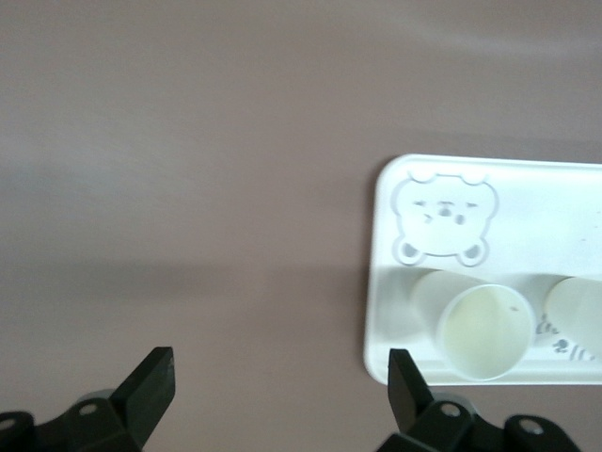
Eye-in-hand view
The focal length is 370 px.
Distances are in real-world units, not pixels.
The vector from the spot at <562, 423> to the spot at <403, 405> has a length of 38 cm.
The real-world distance between the spot at <487, 438> and the spot at <283, 66> is approximately 30 cm.
The range from the camera to the spot at <403, 405> is 13 cm.
Looking at the spot at <55, 126> and the spot at <573, 417>, the camera sits closer to the spot at <55, 126>.
Along the camera's viewing axis, the spot at <487, 438> is 10 cm out.
